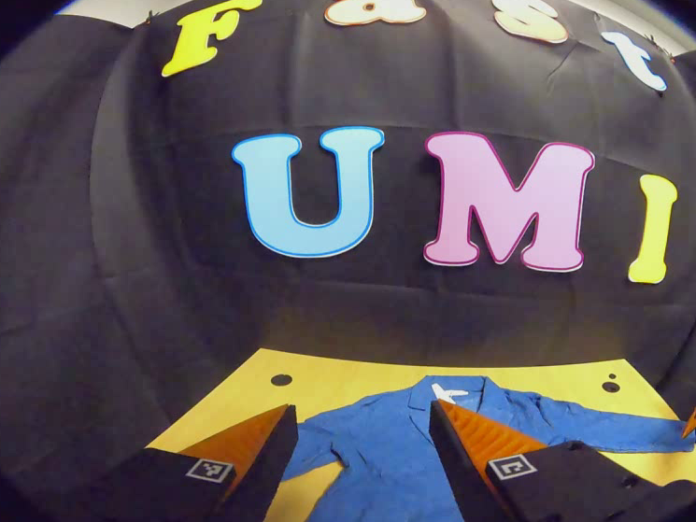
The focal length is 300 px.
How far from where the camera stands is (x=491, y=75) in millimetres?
432

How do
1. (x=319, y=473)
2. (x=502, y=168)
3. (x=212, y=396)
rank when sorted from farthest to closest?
1. (x=212, y=396)
2. (x=502, y=168)
3. (x=319, y=473)

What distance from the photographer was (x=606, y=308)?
507 mm

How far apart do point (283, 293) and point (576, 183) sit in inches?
28.75

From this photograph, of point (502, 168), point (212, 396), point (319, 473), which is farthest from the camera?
point (212, 396)

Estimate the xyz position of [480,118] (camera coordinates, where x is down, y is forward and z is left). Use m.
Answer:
(-0.316, 0.473, -0.250)

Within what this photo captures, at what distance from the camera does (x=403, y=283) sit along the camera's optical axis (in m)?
0.632

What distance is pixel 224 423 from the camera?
1.673 feet

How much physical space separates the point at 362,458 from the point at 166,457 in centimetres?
45.7

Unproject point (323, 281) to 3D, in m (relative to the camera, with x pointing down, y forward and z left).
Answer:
(0.053, 0.683, 0.056)

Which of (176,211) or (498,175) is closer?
(498,175)

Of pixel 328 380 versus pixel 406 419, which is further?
pixel 328 380

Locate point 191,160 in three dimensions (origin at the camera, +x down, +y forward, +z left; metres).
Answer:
(-0.298, 0.652, 0.402)

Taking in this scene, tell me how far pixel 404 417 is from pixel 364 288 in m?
0.331

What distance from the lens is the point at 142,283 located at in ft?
2.333

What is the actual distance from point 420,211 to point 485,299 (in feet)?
0.826

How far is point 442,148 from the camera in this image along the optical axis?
511 millimetres

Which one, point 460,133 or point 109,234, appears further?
point 109,234

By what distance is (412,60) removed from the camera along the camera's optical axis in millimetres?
470

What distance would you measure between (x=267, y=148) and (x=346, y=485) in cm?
73.8

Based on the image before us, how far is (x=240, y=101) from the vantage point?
0.569 meters

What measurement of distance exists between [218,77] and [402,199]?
57.4 cm

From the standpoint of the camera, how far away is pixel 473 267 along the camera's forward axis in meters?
0.569
